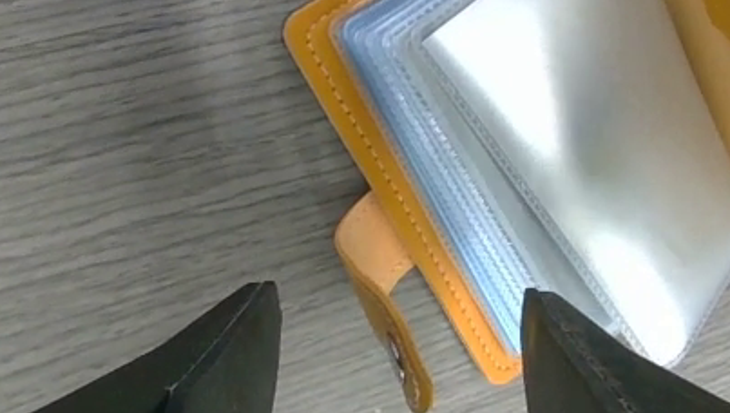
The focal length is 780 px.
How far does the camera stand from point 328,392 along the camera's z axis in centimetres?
18.7

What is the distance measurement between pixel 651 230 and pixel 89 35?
0.12m

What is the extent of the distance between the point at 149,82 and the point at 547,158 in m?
0.08

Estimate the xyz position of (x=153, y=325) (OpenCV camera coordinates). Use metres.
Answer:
(-0.045, 0.025, 0.170)

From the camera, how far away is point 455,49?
15.4 centimetres

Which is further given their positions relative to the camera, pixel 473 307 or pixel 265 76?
pixel 473 307

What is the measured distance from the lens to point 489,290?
17.9 cm

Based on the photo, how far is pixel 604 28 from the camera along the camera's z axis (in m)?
0.16

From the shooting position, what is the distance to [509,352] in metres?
0.19

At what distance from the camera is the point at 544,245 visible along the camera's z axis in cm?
17.3

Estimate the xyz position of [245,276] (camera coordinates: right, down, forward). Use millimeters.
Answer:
(-26, 15, 173)

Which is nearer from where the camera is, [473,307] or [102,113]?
[102,113]

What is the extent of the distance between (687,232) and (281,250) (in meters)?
0.09

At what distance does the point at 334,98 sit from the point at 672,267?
8.6 centimetres

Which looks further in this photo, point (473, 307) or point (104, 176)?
point (473, 307)

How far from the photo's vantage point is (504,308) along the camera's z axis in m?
0.18

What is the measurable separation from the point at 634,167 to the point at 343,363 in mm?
81

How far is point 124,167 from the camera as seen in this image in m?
0.16

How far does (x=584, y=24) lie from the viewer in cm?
16.1

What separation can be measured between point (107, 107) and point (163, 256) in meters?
0.03

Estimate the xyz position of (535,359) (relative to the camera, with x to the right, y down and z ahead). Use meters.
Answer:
(0.031, 0.027, 0.138)
